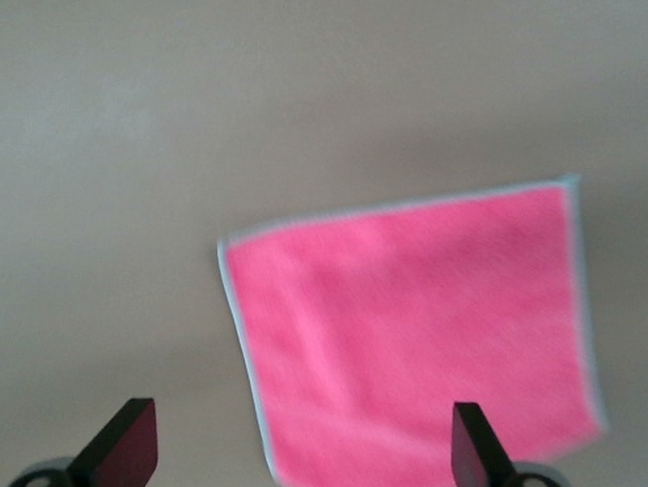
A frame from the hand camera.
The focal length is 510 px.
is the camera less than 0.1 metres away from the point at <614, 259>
no
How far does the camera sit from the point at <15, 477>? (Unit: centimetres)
38.2 centimetres
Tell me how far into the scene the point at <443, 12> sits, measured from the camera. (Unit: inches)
12.0 inches
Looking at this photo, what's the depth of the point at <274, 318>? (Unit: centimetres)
35.1 centimetres
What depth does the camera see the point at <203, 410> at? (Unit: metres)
0.367 metres
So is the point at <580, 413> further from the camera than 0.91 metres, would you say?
no
